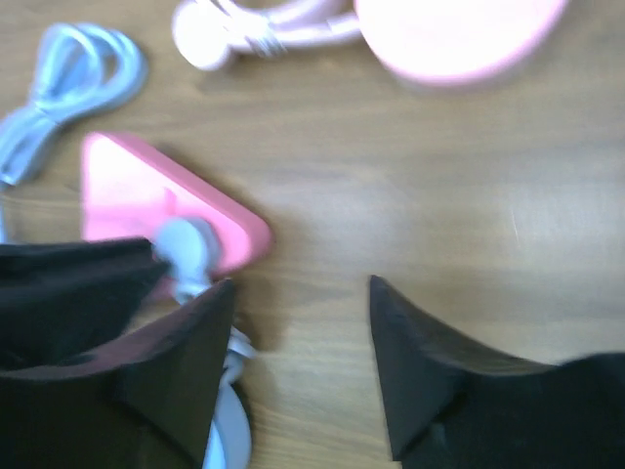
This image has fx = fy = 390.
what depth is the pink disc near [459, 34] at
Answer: Around 18.5 cm
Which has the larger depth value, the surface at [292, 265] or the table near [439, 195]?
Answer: The surface at [292, 265]
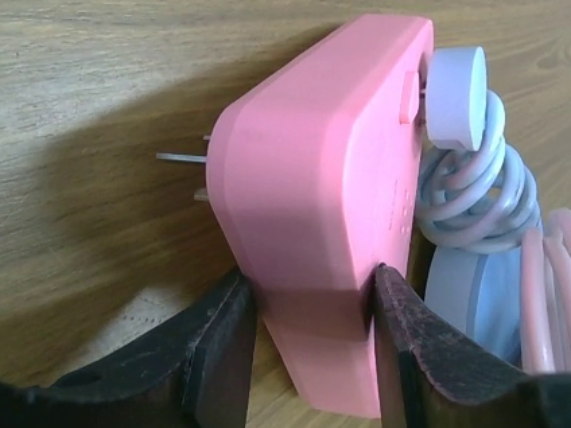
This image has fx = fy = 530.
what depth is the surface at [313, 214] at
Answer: Around 10.8 cm
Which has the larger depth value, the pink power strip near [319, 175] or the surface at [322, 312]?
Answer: The surface at [322, 312]
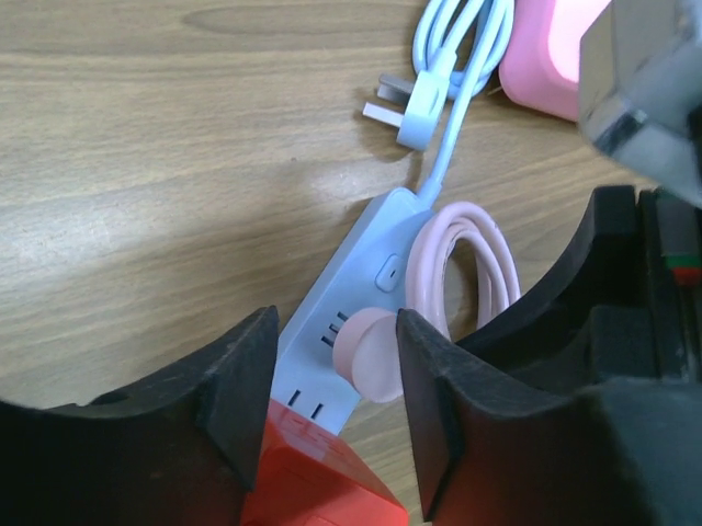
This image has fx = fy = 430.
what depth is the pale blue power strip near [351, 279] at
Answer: Around 19.4 cm
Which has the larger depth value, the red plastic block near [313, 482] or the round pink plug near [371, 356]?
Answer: The round pink plug
